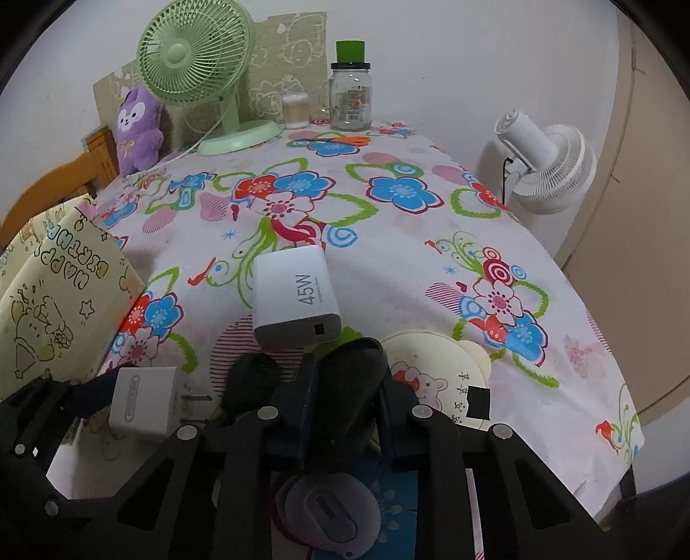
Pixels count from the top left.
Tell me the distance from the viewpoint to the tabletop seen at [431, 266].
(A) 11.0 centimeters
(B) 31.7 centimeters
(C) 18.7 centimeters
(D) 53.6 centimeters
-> (C) 18.7 centimeters
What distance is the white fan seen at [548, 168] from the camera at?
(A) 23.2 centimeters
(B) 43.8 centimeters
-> (B) 43.8 centimeters
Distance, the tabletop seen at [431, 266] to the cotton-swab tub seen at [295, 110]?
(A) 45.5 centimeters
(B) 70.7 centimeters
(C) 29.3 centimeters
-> (A) 45.5 centimeters
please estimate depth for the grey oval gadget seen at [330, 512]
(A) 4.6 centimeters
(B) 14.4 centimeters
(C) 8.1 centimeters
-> (C) 8.1 centimeters
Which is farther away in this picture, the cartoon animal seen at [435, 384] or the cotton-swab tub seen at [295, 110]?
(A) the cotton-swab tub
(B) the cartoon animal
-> (A) the cotton-swab tub
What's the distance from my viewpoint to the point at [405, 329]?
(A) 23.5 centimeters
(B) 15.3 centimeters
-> (B) 15.3 centimeters
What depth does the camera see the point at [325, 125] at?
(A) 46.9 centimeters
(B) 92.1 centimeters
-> (A) 46.9 centimeters
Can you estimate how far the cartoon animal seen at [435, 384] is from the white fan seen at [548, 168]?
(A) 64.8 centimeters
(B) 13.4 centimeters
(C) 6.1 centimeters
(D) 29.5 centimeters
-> (A) 64.8 centimeters
